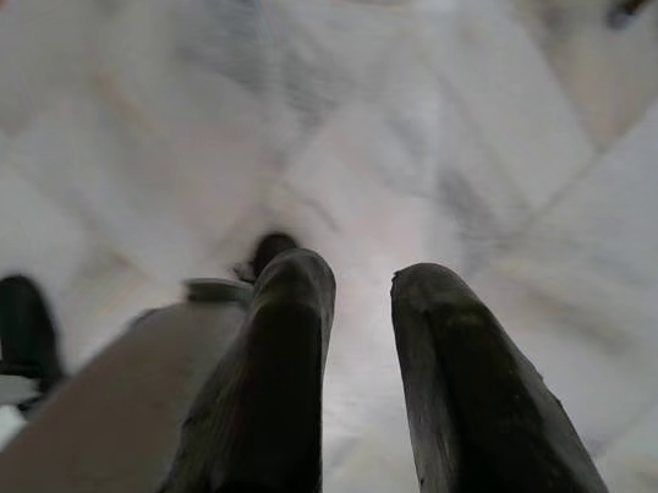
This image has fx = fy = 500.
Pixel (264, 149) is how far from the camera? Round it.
About 63 cm.
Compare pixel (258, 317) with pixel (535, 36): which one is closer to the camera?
Pretty sure it's pixel (258, 317).
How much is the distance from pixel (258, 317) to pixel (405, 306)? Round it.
Around 3 cm, point to point.
